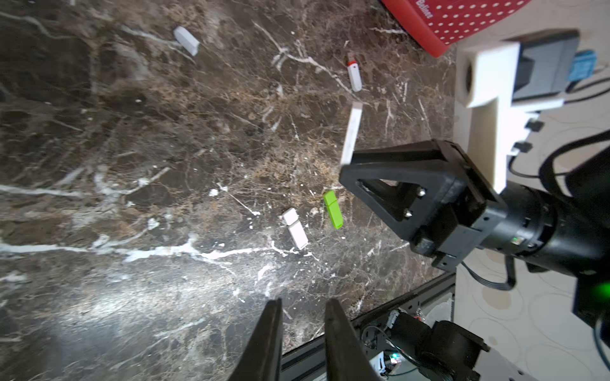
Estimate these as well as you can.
Q: lateral offset of the small loose white cap near 186,40 from the gripper fingers (millimetres)? Just the number. Use signs: + is right.
A: -111
Q: Gripper-frame vertical error to the small loose white cap near 186,40 (millimetres)? Just the number. Use signs: + is up.
A: +116
Q: How far forward of the tool tip is the small loose white cap near 186,40, along the tool axis (millimetres)? Just the number.
A: 182
